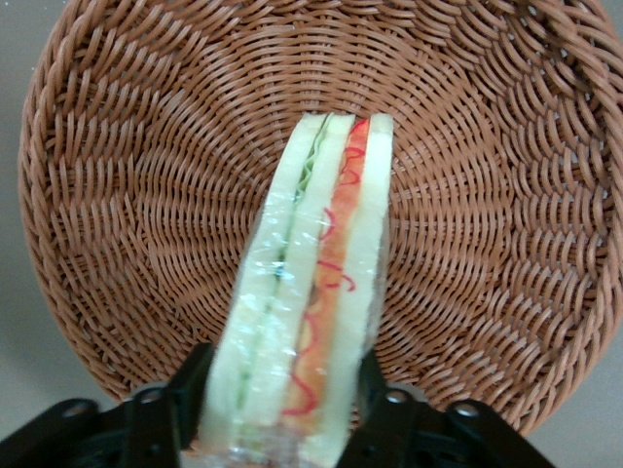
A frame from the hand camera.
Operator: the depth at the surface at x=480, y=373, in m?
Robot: The surface at x=480, y=373 sits about 0.203 metres away.
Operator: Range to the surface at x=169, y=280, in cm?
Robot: Roughly 23.6 centimetres.
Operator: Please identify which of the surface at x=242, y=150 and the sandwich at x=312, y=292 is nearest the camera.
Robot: That would be the sandwich at x=312, y=292.
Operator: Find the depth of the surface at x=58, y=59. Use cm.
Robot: 16.9 centimetres from the camera.
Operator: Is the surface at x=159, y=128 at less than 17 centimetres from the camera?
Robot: No.
